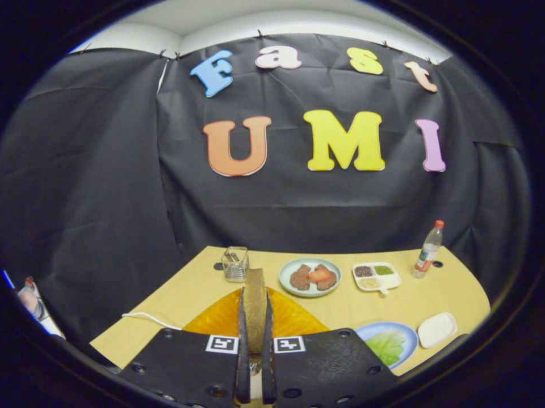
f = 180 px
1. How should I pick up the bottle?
Grip it gently around the middle and keep it upright so it doesn't tip or get crushed.
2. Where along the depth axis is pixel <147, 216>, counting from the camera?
27.7 in
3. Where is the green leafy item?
On the blue plate
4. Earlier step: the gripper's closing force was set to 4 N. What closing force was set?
The closing force was set to 4 N.
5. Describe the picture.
A gripper reaches over a wooden table set with plates of food, a divided tray, a wire basket and a bottle, in front of a black curtain with colorful letters.
